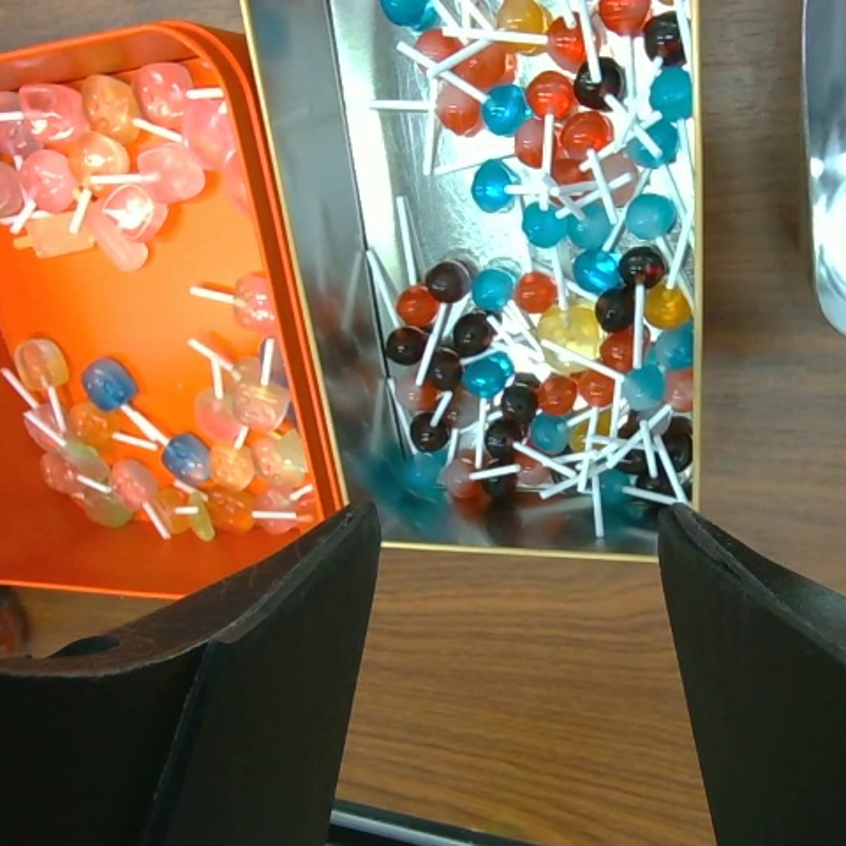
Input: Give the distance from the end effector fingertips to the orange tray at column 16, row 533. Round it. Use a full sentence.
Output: The distance from the fingertips to the orange tray at column 16, row 533 is 27cm.
